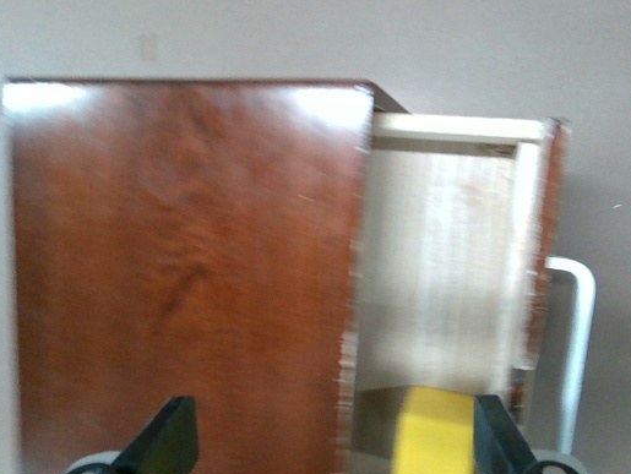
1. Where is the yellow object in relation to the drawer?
The yellow object is in the open drawer, at the bottom of the view.
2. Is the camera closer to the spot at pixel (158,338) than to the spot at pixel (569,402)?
Yes
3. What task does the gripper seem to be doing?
It seems to be putting a yellow block into an open drawer or taking it out.
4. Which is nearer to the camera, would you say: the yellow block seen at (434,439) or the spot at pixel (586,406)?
The yellow block seen at (434,439)
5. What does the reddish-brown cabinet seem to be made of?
Polished or varnished wood
